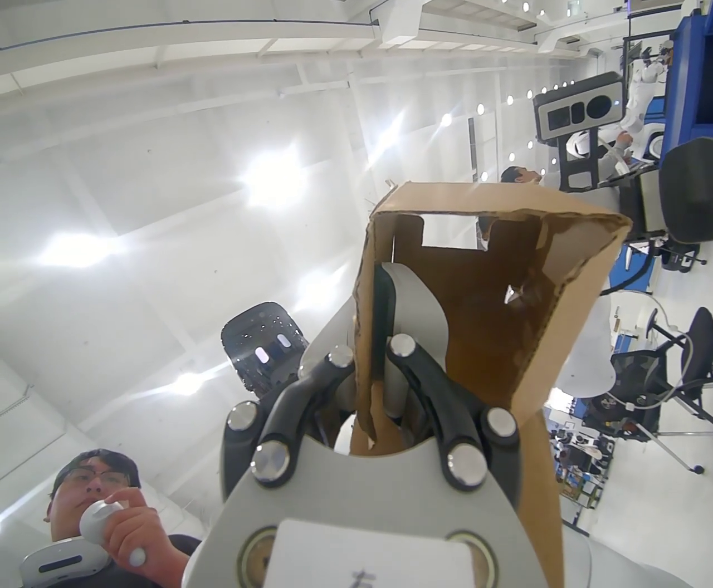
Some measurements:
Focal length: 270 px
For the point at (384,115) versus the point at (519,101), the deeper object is the point at (519,101).
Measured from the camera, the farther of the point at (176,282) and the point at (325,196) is the point at (325,196).
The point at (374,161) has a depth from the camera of 4.1 meters.
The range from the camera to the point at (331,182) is 3.8 meters.
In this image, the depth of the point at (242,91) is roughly 2.9 meters.
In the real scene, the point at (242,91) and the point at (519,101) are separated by 5.9 meters, point to point.
